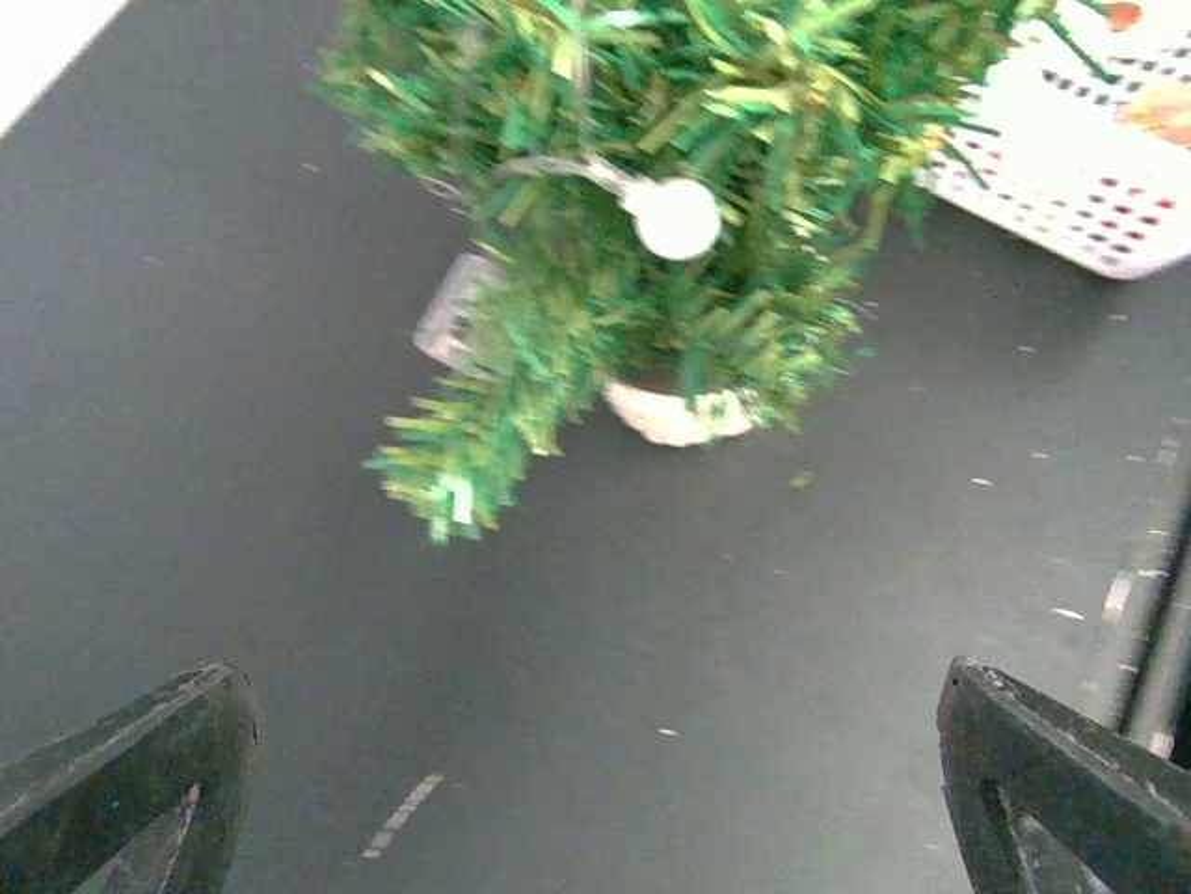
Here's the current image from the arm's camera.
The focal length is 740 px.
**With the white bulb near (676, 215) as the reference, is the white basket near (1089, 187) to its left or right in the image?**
Right

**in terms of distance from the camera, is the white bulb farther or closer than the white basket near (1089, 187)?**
Closer

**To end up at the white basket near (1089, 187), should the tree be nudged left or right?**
Right

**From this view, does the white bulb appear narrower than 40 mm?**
Yes

